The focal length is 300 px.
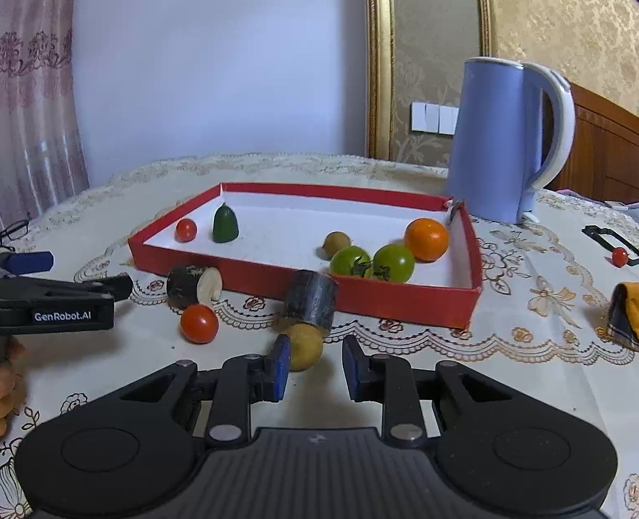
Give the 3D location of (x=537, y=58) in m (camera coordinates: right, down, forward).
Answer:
(0.763, -0.712, 0.698)

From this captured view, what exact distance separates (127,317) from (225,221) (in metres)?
0.144

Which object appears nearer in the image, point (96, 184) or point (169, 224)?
point (169, 224)

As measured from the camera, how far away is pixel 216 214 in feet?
1.038

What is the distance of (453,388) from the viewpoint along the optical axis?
0.233 ft

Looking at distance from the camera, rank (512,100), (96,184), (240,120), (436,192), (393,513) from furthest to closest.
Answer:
(96,184) > (240,120) > (436,192) > (512,100) > (393,513)

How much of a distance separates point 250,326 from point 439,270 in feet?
0.573

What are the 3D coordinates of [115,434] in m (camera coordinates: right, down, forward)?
(-0.043, 0.036, 0.046)

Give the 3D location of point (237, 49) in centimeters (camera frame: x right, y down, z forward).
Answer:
(-27.6, -71.8, 84.5)

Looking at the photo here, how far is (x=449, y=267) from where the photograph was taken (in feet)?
0.897

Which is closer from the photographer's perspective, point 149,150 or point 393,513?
point 393,513

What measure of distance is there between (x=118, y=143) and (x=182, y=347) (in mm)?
1233

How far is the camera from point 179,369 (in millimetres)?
82

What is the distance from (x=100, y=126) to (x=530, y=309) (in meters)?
1.476

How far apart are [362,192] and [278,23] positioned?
2.764 feet

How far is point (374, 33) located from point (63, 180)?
4.395ft

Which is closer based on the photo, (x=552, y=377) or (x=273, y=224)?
(x=552, y=377)

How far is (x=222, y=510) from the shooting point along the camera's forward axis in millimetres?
35

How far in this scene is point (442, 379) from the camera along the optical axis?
0.079 meters

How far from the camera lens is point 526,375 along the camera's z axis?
0.161 m

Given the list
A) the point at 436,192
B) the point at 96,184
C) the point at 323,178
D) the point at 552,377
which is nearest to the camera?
the point at 552,377

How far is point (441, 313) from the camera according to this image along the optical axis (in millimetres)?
201

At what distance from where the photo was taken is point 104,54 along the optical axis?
32.29 inches
